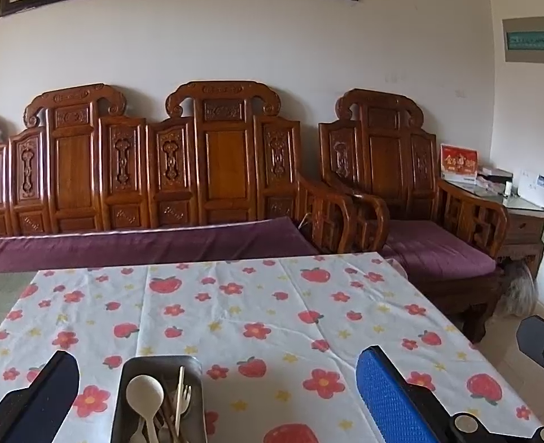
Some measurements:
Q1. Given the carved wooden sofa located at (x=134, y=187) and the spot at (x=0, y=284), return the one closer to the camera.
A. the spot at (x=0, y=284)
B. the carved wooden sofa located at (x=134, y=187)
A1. A

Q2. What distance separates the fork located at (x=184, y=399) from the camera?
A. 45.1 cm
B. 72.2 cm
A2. A

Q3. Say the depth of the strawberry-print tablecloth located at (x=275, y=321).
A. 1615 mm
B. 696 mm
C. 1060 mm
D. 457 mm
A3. B

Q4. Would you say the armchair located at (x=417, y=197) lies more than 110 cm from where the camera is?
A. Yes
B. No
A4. A

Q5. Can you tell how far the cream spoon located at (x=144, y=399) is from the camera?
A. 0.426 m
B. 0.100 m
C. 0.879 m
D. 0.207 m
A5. A

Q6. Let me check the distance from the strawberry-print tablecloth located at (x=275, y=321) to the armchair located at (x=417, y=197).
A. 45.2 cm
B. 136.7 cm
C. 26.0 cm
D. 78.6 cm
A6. B

